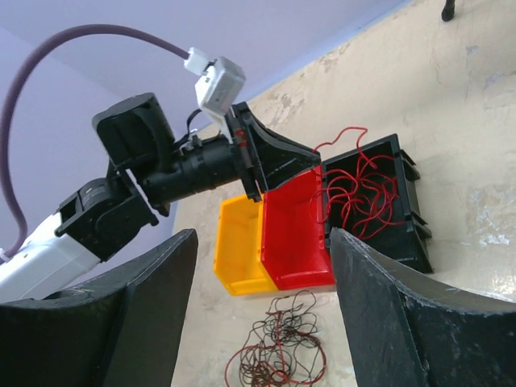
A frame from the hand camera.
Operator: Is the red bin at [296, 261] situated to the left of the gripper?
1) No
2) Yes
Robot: 1)
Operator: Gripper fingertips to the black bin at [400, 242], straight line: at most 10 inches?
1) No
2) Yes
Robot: 1)
